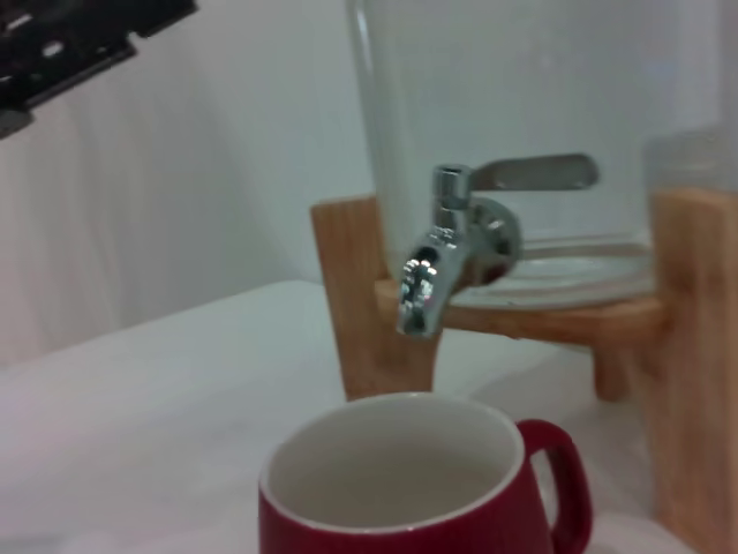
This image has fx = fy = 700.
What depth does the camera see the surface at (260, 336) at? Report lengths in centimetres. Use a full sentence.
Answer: The distance from the camera to the surface at (260, 336) is 60.4 cm.
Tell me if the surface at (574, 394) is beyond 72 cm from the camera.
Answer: No
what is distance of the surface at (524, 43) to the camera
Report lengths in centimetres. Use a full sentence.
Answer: The depth at the surface at (524, 43) is 24.7 cm.
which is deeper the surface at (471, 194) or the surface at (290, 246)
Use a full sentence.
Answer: Ranking the surface at (471, 194) and the surface at (290, 246) by depth, the farther comes out as the surface at (290, 246).
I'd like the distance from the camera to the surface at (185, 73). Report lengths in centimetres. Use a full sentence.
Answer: The distance between the lens and the surface at (185, 73) is 76.9 cm.
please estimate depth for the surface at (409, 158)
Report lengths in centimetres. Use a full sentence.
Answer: In camera coordinates, the surface at (409, 158) has a depth of 27.7 cm.
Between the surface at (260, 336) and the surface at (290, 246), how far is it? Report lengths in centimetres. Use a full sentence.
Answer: The distance of the surface at (290, 246) from the surface at (260, 336) is about 18.8 cm.
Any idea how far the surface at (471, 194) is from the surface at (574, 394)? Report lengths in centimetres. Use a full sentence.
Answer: The distance from the surface at (471, 194) to the surface at (574, 394) is 22.1 cm.
